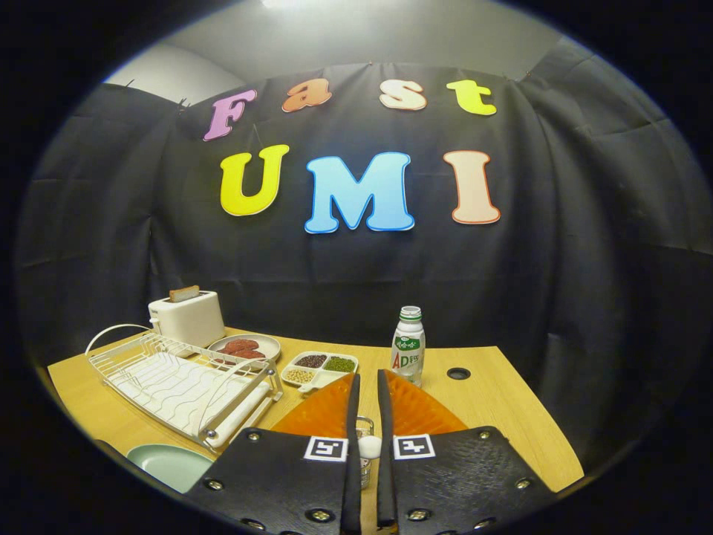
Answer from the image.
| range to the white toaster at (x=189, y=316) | 517 millimetres. |
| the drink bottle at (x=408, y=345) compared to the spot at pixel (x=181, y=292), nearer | The drink bottle at (x=408, y=345). |
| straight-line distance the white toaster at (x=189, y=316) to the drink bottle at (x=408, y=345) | 546 millimetres. |
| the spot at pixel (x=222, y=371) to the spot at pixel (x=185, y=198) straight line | 870 millimetres. |
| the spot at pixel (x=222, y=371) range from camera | 431 millimetres. |
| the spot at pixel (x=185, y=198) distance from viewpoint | 842 millimetres. |
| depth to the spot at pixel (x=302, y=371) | 483 millimetres. |
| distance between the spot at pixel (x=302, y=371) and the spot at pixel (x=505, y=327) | 664 millimetres. |
